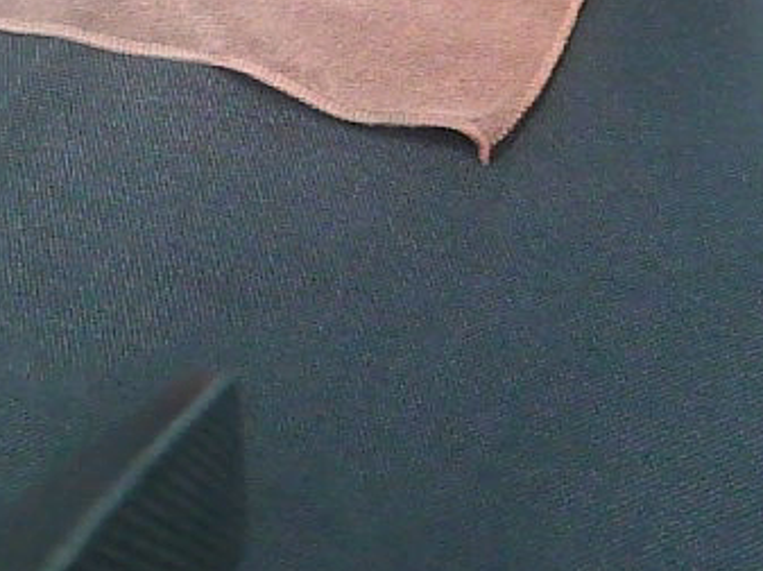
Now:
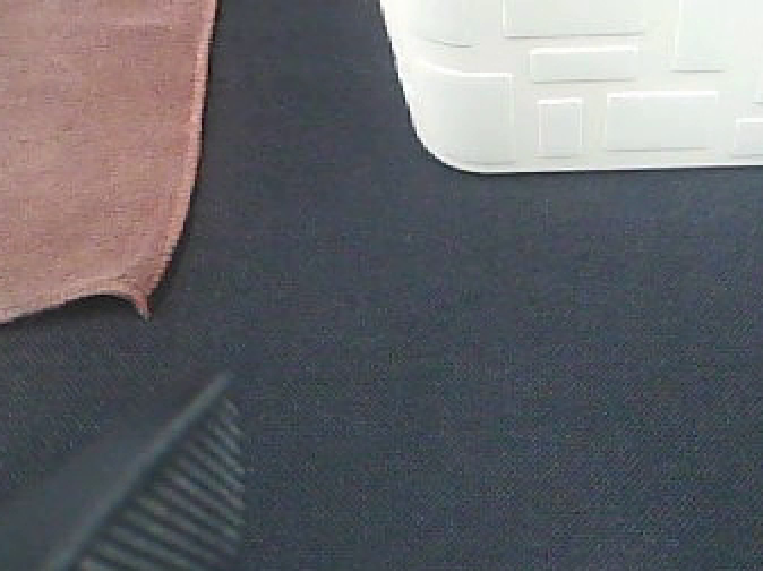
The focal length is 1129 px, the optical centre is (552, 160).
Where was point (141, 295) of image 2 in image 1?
[487, 143]
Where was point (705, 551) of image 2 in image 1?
out of view
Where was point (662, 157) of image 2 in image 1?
out of view
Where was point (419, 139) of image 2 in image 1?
out of view
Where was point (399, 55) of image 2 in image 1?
out of view
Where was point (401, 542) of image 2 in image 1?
[657, 472]
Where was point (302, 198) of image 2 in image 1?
[658, 102]
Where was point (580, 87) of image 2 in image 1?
out of view
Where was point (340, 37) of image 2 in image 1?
out of view
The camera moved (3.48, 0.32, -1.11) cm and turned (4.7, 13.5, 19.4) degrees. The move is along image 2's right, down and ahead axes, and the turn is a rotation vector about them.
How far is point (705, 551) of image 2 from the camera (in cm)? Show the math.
Match in image 1: out of view, so can't triangulate
Depth by eye ≈ 35.9 cm
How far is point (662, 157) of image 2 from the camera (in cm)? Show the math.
Match in image 1: out of view, so can't triangulate
Depth by eye ≈ 44.9 cm
